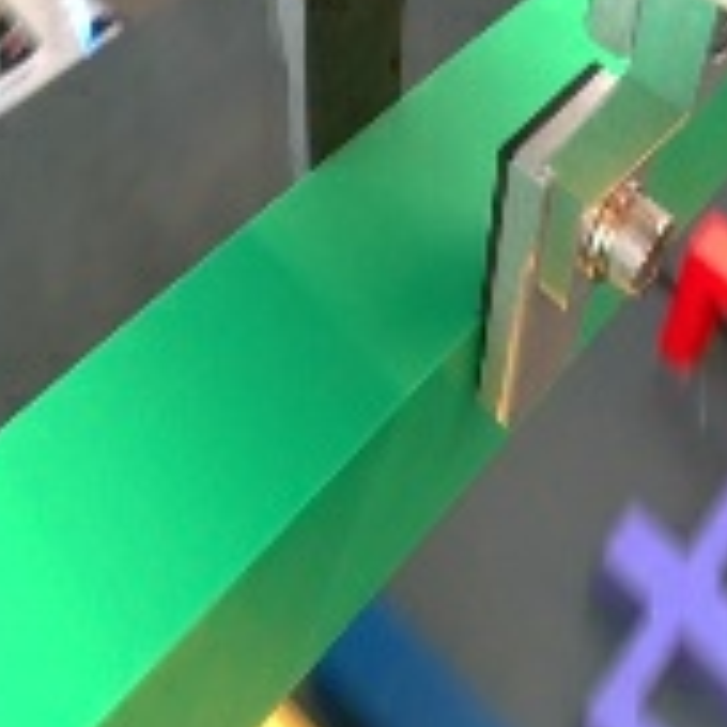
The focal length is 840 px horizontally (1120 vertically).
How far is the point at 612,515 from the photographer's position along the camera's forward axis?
476mm

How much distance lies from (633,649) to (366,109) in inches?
11.59

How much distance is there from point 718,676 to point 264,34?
0.345 meters

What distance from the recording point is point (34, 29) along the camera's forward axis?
1.704ft

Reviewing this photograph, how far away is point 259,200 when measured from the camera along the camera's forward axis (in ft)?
1.524

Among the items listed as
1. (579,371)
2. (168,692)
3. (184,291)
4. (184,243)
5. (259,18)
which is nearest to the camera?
(168,692)

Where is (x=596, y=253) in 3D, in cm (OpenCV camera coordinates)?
(3.5, -1.2, 12.6)

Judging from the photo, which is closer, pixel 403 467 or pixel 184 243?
pixel 403 467

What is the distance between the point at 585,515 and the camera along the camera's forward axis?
47.6 cm

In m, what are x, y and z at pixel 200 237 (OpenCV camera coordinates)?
(-0.085, -0.049, 0.444)

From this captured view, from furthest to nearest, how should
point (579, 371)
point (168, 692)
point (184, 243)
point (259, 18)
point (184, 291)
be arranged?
1. point (579, 371)
2. point (259, 18)
3. point (184, 243)
4. point (184, 291)
5. point (168, 692)

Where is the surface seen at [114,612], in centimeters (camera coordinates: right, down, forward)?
(-3.6, 2.7, 11.9)

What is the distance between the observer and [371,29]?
0.548ft

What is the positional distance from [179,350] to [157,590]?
0.035m

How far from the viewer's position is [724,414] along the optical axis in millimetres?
515

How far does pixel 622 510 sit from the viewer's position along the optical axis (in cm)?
47.9

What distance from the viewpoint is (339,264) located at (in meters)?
0.157

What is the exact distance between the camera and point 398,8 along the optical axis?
17.0 cm

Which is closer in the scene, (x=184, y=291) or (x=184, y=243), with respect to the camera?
(x=184, y=291)

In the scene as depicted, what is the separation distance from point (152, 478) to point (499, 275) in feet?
0.201

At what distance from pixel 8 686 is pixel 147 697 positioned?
0.061 ft

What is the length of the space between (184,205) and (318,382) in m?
0.315

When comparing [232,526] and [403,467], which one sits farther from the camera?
[403,467]
